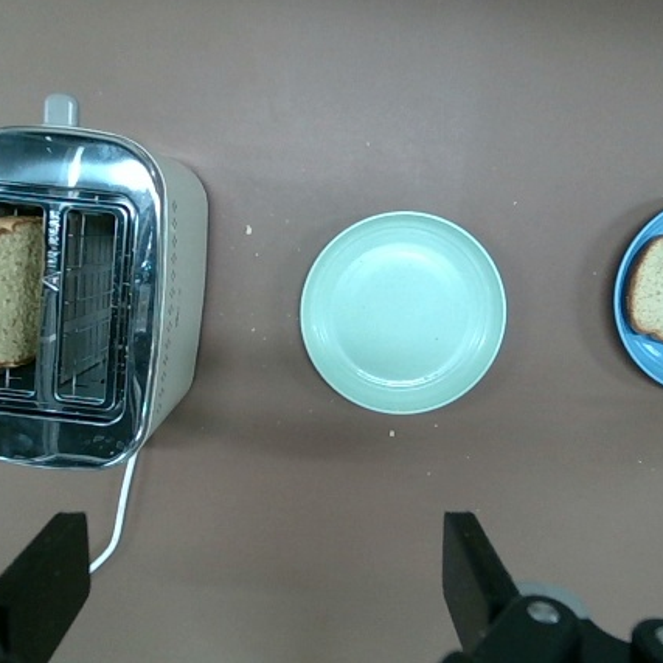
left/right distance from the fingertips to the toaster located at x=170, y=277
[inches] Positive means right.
-3.6
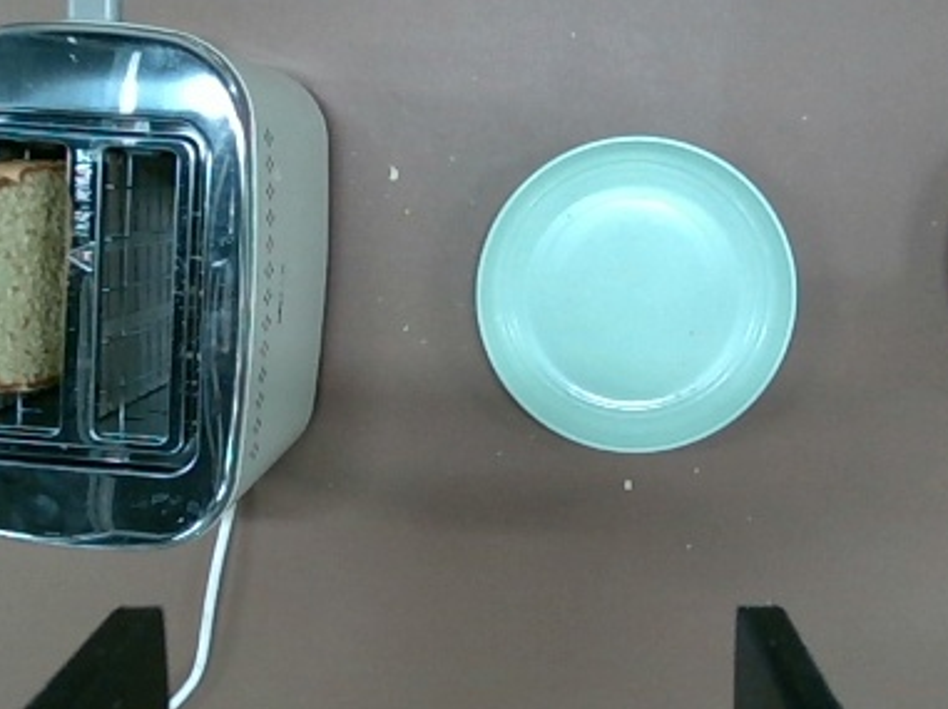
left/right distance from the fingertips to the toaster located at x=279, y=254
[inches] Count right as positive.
-4.4
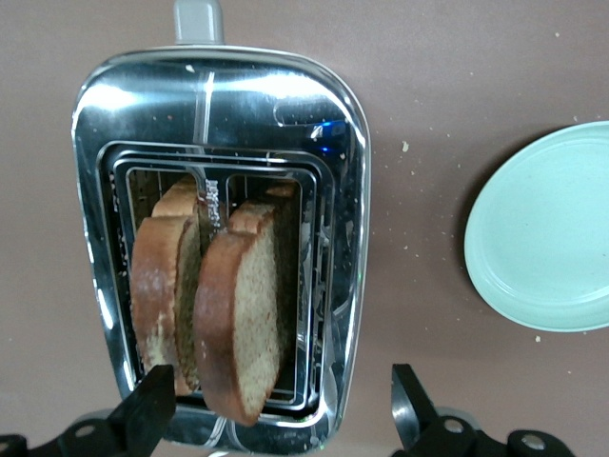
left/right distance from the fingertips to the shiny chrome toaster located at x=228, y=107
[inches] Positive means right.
-1.0
